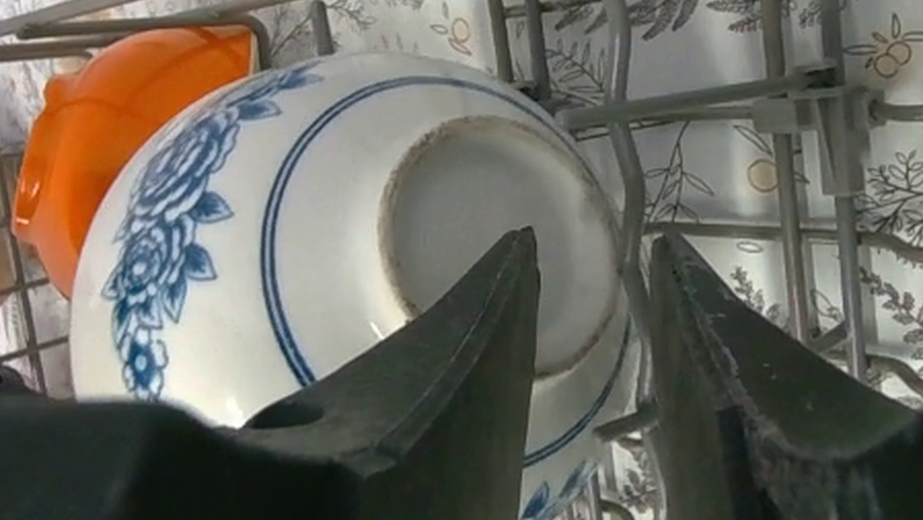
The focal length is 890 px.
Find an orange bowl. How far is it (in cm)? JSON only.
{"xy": [155, 70], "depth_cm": 28.9}
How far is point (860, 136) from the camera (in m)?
0.196
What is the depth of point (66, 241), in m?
0.278
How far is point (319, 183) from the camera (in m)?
0.152
